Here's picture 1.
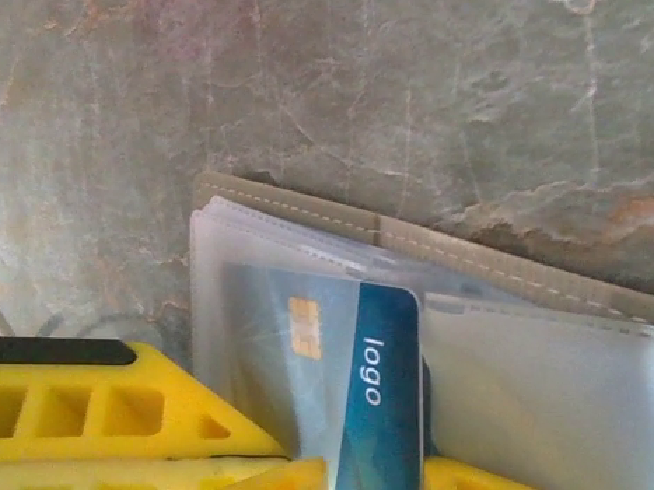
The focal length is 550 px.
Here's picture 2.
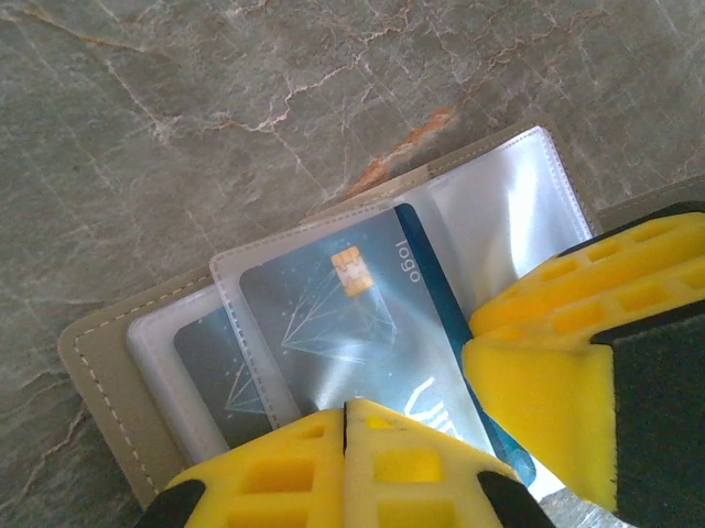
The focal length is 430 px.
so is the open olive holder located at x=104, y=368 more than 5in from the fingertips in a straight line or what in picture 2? Nope
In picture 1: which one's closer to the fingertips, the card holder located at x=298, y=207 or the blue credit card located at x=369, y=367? The blue credit card
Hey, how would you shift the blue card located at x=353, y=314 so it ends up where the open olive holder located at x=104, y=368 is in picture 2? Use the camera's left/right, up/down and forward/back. 2.0in to the left, then 0.4in down, then 0.6in back
